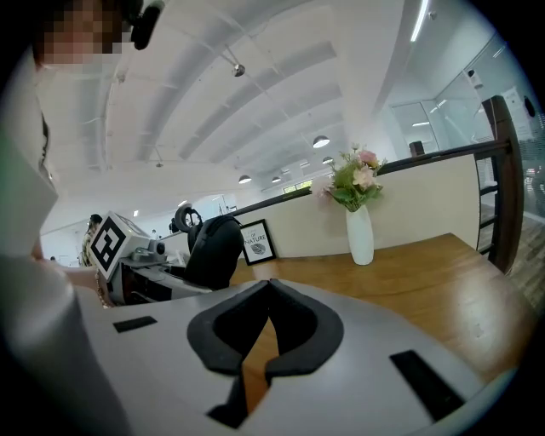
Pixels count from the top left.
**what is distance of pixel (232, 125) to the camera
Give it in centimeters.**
327 centimeters

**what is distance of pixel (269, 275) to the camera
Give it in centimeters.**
48 centimeters

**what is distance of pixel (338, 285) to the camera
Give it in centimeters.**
30 centimeters

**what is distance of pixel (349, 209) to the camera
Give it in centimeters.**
33 centimeters

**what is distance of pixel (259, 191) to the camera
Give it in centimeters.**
568 centimeters

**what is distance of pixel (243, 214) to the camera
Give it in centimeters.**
70 centimeters

